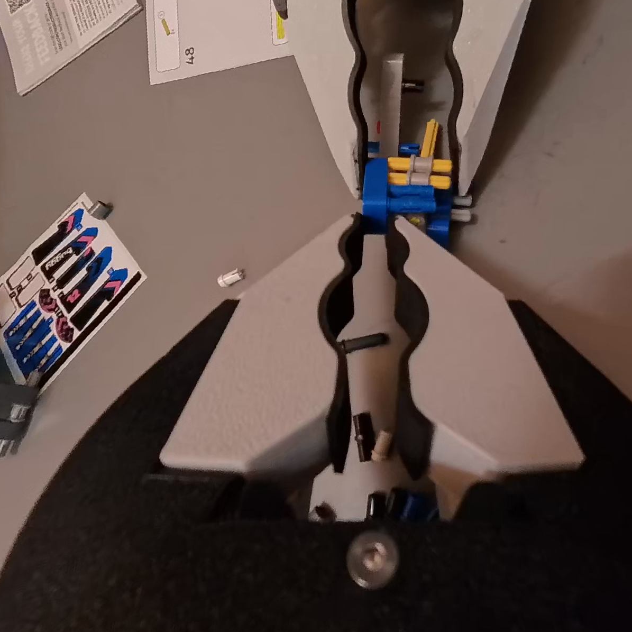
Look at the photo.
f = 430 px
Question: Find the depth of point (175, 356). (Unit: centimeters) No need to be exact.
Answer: 9 cm

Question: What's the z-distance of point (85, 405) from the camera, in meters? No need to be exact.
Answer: 0.22 m

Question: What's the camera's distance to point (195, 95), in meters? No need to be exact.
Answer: 0.24 m

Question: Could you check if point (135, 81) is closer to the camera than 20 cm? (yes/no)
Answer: no

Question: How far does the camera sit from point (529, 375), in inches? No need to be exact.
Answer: 3 in

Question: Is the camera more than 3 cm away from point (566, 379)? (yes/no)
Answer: yes

